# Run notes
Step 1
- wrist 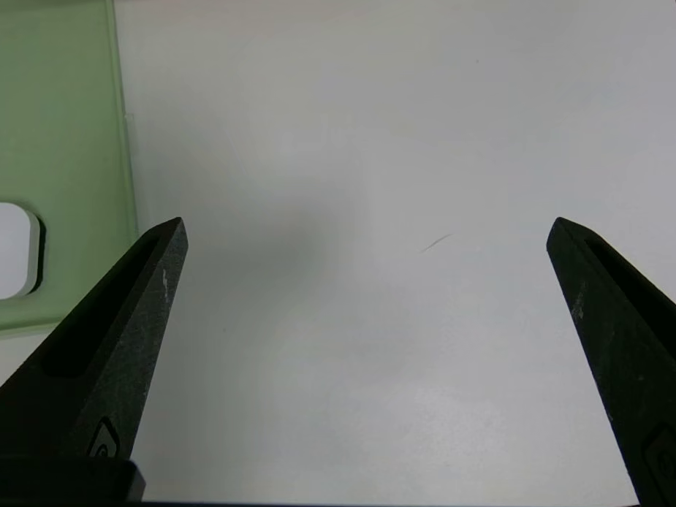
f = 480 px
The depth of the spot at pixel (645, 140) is 343 mm.
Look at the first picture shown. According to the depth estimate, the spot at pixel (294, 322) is 318 mm from the camera.
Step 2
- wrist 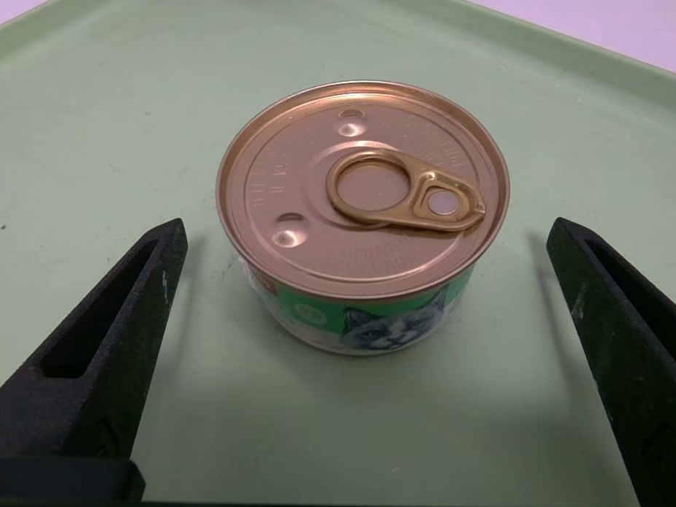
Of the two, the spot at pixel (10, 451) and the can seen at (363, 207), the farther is the can seen at (363, 207).
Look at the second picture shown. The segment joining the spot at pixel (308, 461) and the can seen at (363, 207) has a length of 60 mm.
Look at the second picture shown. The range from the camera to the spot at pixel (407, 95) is 121 mm.
